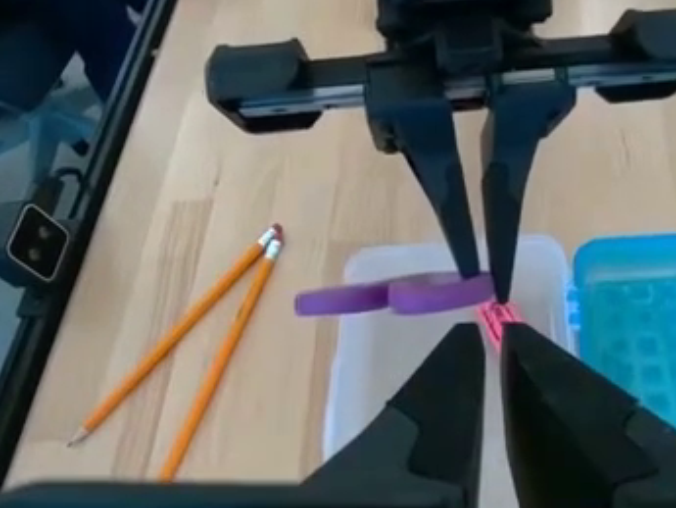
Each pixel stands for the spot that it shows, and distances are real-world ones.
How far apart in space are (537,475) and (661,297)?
13.00 inches

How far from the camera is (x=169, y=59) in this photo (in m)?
0.588

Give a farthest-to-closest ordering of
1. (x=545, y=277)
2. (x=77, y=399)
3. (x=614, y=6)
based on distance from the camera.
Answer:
(x=614, y=6), (x=77, y=399), (x=545, y=277)

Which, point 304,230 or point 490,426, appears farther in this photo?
point 304,230

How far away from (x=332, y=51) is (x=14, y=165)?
4.338 feet

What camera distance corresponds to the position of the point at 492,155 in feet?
0.736

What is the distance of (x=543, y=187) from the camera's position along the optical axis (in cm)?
42.4

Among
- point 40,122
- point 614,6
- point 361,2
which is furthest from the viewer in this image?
point 40,122

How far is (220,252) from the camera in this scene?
46.2 centimetres

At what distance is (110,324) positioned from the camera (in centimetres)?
45.3

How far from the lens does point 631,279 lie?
374 mm

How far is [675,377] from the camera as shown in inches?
13.26

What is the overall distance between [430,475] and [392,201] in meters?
0.395

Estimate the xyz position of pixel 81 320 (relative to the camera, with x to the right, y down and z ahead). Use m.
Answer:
(-0.174, 0.046, 0.462)

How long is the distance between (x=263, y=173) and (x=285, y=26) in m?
0.165

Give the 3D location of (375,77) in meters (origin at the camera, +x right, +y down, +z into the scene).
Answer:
(0.014, -0.062, 0.225)

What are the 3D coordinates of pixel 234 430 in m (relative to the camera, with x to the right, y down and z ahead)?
(-0.060, 0.105, 0.390)

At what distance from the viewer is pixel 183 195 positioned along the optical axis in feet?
1.635

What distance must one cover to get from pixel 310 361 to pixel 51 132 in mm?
1272

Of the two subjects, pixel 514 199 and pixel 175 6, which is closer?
pixel 514 199

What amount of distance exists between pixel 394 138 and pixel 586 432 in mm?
176

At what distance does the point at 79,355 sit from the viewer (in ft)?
1.465

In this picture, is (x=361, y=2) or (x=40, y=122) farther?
(x=40, y=122)
